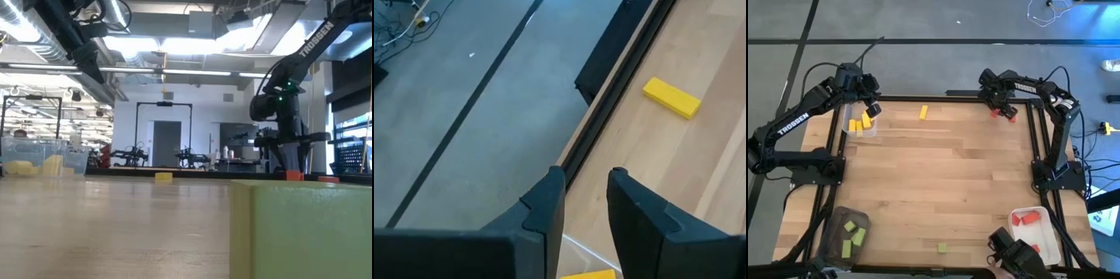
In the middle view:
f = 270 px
Q1. Which way is the single yellow block near (671, 98), left or right of the gripper jaws?
A1. Right

Q2. Is the single yellow block near (671, 98) still farther away than 10 cm along the line the tool tip is pointing? Return a boolean.
A2. True

